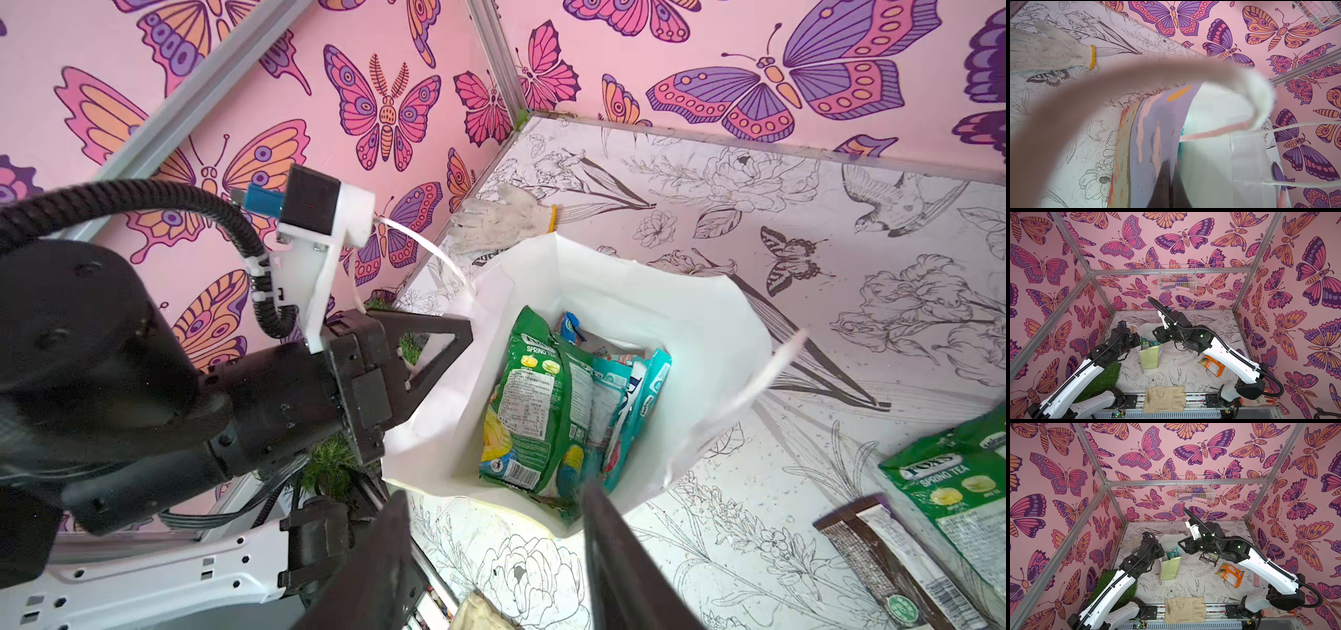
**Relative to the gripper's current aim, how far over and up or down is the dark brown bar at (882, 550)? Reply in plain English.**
13.0 inches to the right and 8.6 inches down in the gripper's own frame.

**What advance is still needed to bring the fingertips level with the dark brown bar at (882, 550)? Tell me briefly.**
Something like 4.6 inches.

